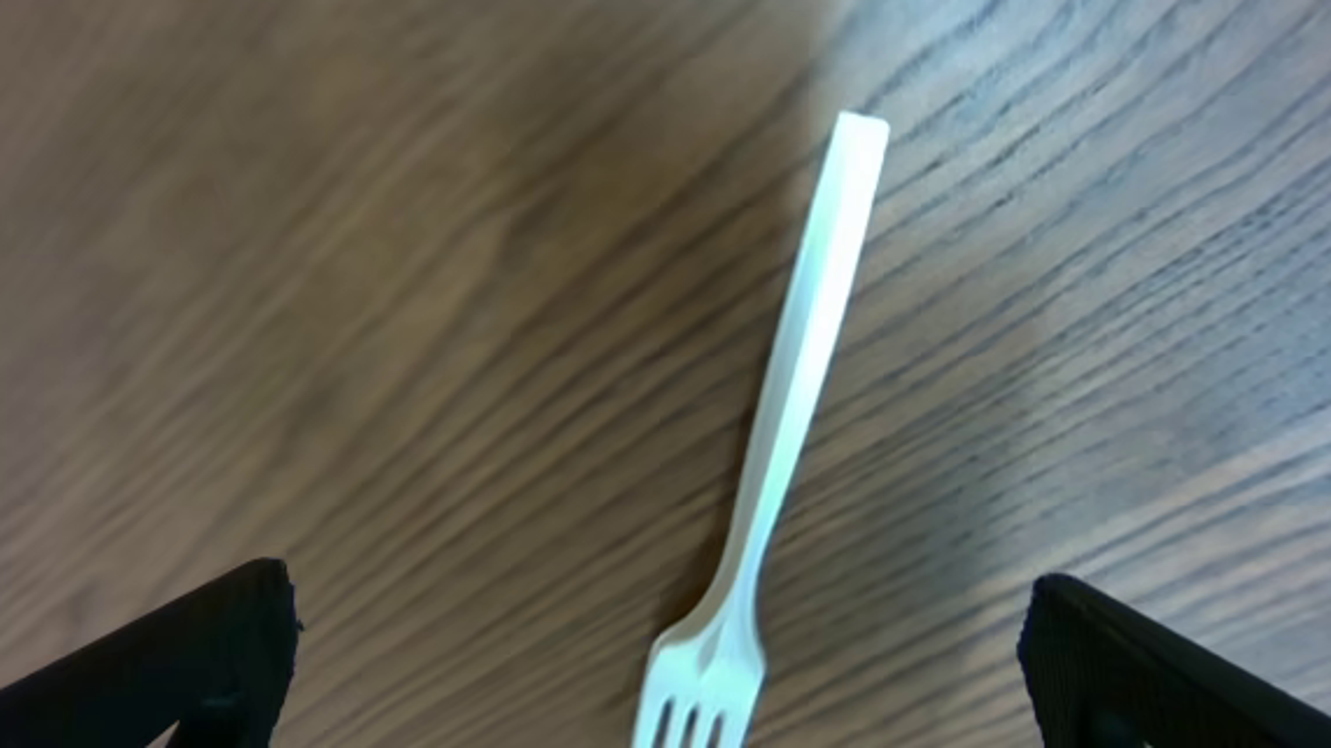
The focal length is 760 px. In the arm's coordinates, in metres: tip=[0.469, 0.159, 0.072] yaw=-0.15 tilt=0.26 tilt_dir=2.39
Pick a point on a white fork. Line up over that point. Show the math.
White fork: pixel (702, 676)
Where the gripper would land: (727, 391)
Gap right in the picture ≈ -0.003 m
Gap up in the picture ≈ -0.073 m
Picture right, in the arm's axes = (cos(yaw), sin(yaw)) = (cos(-0.15), sin(-0.15)) = (0.989, -0.149)
Picture up, in the arm's axes = (-sin(yaw), cos(yaw)) = (0.149, 0.989)
Move = gap right × picture right + gap up × picture up = -0.003 × (0.989, -0.149) + (-0.073) × (0.149, 0.989) = (-0.014, -0.072) m
Goal = tip + move = (0.469, 0.159) + (-0.014, -0.072) = (0.455, 0.087) m
Distance to move = √((-0.014)² + (-0.072)²) = 0.073 m
Lined up already (within 0.02 m)? 0.073 ≥ 0.02, so no
